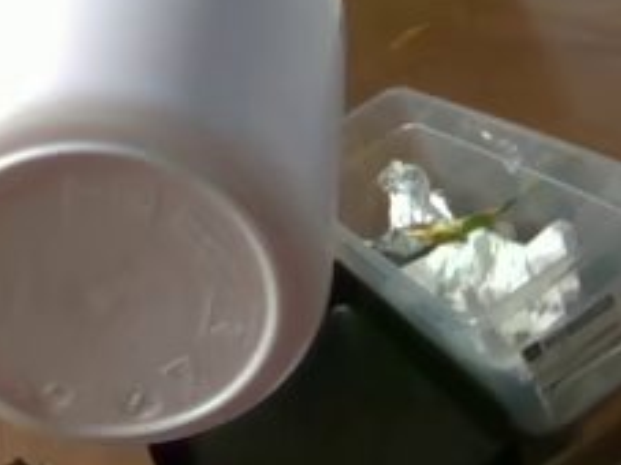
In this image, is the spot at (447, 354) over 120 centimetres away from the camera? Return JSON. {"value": false}
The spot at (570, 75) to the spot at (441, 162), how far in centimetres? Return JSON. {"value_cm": 20.0}
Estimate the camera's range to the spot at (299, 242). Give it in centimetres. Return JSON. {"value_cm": 10.6}
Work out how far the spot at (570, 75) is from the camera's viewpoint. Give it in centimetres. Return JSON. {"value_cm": 82.4}
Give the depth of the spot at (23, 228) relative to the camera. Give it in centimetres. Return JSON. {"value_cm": 10.1}
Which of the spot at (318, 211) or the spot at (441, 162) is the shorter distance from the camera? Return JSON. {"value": "spot at (318, 211)"}
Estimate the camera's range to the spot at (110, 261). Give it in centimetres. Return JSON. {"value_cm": 10.4}
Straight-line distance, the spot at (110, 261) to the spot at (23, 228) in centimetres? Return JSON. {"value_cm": 1.1}
